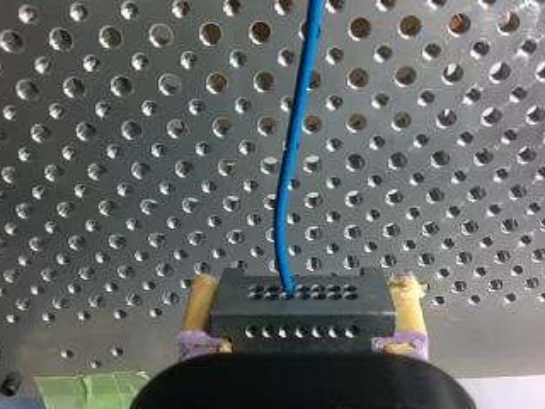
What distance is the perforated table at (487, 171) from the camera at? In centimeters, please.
about 24.0 centimeters

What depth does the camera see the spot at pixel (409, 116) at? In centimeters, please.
about 22.6 centimeters

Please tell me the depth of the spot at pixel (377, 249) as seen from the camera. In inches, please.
about 10.5 inches

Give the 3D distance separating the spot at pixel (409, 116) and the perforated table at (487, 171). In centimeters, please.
about 5.0 centimeters

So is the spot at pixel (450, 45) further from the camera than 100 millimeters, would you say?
yes

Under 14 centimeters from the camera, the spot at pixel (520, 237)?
no

